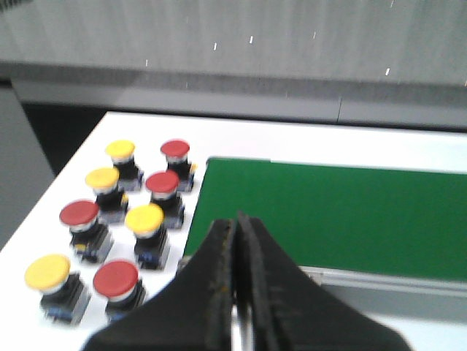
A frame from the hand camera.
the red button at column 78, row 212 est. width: 3.8 cm.
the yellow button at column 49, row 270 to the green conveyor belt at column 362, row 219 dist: 29.8 cm.
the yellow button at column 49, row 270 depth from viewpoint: 31.8 cm.
